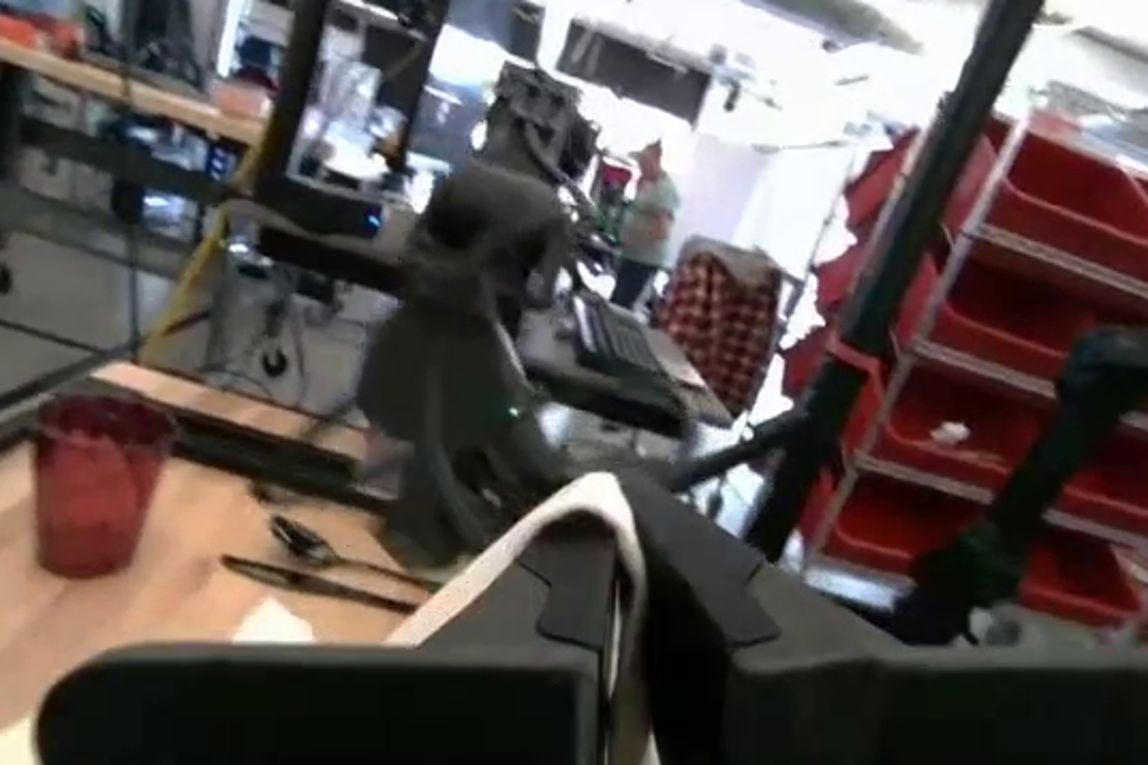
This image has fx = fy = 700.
Report the longest visible dimension of the red cup at 103,441. Answer in cm. Return JSON. -> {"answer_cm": 13.2}
Which object lies further away from the lens, the black post at 901,238 or the red cup at 103,441? Return JSON. -> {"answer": "black post"}
Please estimate how far the black post at 901,238 lies from the red cup at 103,441. Answer in cm. Return JSON. -> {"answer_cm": 71.8}
